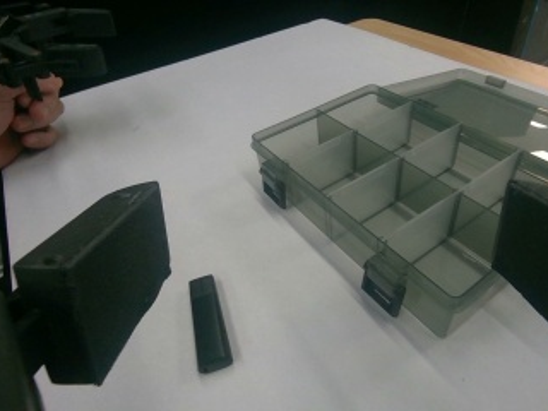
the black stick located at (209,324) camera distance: 21.2 centimeters
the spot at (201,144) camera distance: 37.5 centimeters
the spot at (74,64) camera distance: 31.4 centimeters
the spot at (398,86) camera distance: 35.2 centimeters
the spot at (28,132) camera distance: 39.0 centimeters
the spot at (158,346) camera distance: 21.8 centimeters
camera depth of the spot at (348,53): 49.8 centimeters
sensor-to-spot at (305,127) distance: 31.6 centimeters
